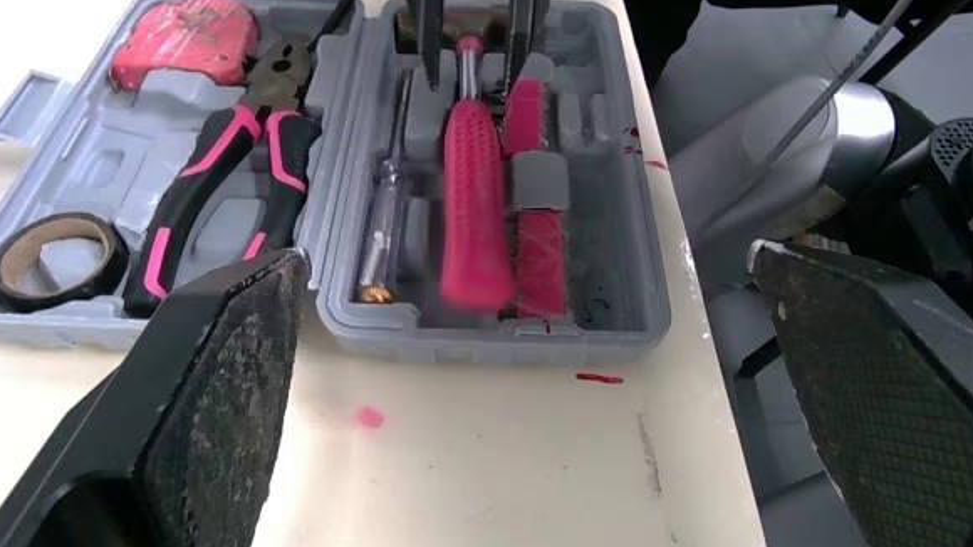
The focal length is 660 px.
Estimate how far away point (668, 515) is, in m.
0.197
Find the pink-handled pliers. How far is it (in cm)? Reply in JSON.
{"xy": [282, 182], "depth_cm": 25.3}
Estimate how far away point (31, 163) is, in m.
0.252
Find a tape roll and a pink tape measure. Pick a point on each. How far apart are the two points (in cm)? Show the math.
Tape roll: pixel (47, 257), depth ≈ 22.7 cm
Pink tape measure: pixel (187, 39), depth ≈ 30.7 cm
Offset across the image ≈ 9.7 cm
Depth offset = 30.7 - 22.7 = 8.0 cm
Total distance = √(offset across the image² + depth offset²) = √(9.7² + 8.0²) = 12.6 cm
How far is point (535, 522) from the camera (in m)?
0.193
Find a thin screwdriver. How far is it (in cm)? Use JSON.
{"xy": [388, 220], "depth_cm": 24.9}
